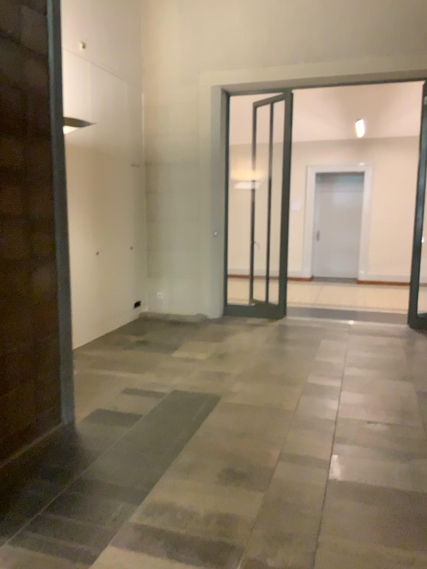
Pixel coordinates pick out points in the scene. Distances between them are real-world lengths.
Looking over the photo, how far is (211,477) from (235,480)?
5.5 inches

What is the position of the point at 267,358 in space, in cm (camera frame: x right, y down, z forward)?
(56, 82, 494)

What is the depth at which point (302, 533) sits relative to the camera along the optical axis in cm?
227

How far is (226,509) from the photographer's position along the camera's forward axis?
2.44 metres

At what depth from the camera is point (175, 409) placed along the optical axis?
12.1ft

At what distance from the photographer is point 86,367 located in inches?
180

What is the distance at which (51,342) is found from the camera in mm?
3168

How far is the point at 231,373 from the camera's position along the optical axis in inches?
176

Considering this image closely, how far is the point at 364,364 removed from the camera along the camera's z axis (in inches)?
187

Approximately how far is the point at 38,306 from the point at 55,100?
1311 mm

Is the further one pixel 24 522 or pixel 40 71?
pixel 40 71

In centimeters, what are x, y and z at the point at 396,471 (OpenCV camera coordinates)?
(108, 114, 282)

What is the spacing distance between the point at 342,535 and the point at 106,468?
137cm

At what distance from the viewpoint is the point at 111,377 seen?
430 centimetres

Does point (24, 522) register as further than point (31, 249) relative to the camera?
No

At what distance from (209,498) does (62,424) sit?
4.23ft

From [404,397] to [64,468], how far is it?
2679 millimetres

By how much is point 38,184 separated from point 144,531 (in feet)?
6.73

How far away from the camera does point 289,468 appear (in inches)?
111

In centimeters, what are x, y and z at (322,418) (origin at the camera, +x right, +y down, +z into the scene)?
(81, 103, 354)
